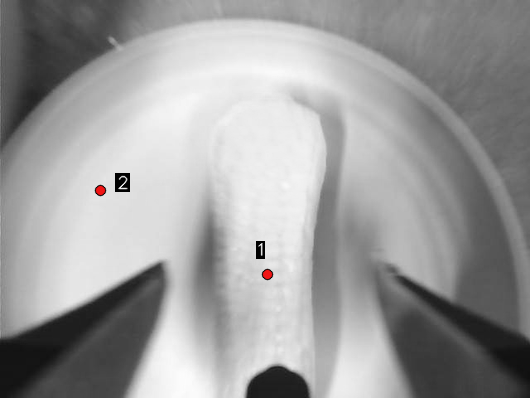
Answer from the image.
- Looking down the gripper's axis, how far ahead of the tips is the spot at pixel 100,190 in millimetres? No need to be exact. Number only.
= 35
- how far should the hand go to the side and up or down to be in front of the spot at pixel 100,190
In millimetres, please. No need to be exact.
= 73 left; 17 up
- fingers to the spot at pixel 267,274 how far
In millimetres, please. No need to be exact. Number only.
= 18
